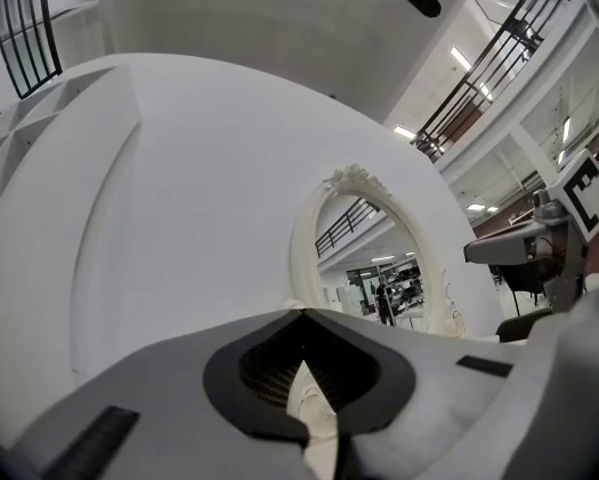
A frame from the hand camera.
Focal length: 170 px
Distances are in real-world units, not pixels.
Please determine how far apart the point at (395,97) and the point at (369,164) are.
Around 535.3 centimeters.
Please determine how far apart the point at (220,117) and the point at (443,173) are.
Around 361.0 centimeters.
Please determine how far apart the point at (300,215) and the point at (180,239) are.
Around 32.1 centimeters.
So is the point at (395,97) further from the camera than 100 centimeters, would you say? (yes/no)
Yes.
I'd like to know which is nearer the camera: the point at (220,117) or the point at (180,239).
The point at (180,239) is in front.
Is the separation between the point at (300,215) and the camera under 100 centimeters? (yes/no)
Yes.
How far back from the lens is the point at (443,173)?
The depth is 246.8 centimeters.
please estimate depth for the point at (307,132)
Close to 72.4 centimeters.
